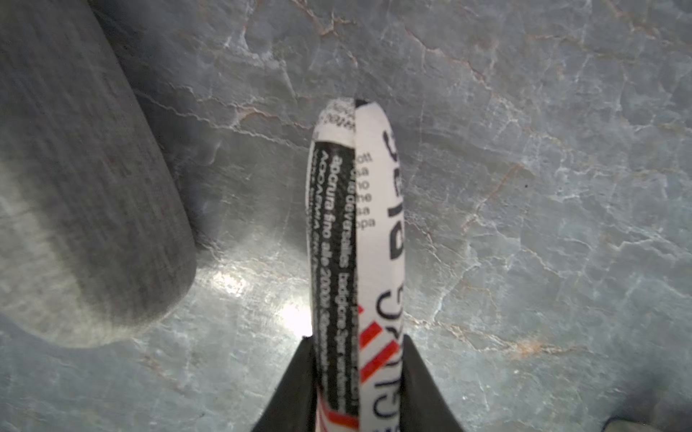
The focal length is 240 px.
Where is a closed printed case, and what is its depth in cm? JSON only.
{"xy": [356, 224], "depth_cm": 6.0}
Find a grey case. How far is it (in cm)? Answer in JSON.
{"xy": [75, 187], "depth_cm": 6.6}
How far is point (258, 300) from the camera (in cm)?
12.9
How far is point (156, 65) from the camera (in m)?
0.107
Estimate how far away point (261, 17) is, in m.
0.105
